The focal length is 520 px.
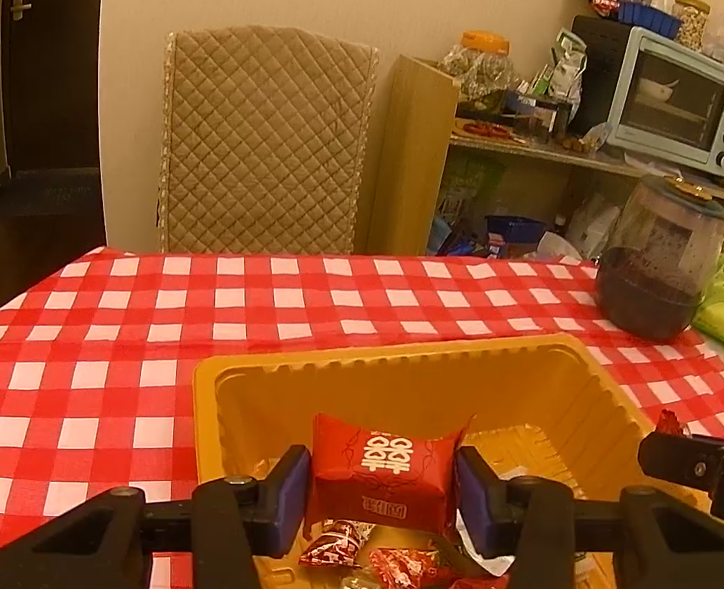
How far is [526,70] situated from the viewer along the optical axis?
1259 millimetres

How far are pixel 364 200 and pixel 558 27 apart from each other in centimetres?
71.9

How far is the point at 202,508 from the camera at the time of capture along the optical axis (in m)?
0.088

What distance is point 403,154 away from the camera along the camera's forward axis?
116.5 cm

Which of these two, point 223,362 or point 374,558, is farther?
point 223,362

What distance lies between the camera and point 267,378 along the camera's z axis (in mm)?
307

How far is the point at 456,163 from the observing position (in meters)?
1.359

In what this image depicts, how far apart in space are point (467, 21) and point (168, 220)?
86.7cm

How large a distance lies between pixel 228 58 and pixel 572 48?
2.629 feet

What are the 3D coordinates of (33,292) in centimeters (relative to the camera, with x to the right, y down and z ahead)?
(-31.9, -0.7, 43.6)

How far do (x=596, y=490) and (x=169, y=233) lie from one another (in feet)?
3.237

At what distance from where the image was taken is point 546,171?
1405 mm

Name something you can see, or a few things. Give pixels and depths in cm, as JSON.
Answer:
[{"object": "red packet", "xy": [381, 472], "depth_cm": 13.1}, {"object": "checked cloth", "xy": [118, 336], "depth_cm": 40.2}, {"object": "dark jar", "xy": [658, 266], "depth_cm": 46.8}, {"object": "chair", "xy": [265, 139], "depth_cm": 103.5}, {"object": "yellow tray", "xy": [272, 371], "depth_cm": 30.7}]

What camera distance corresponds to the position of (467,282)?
561mm

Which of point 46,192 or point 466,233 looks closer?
point 466,233

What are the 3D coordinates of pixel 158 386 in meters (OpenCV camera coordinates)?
(-0.150, 0.066, 0.361)

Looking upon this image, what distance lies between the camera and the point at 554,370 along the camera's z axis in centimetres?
36.7
